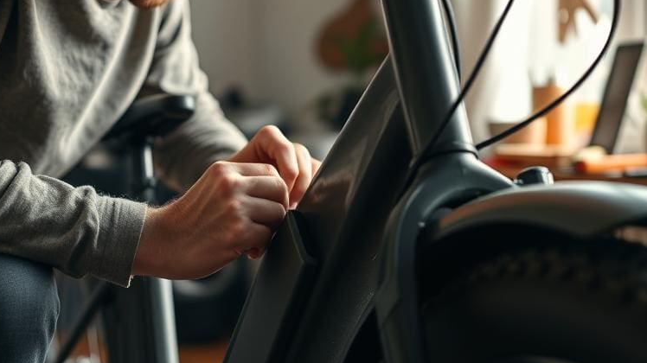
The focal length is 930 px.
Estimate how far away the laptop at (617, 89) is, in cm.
202.7
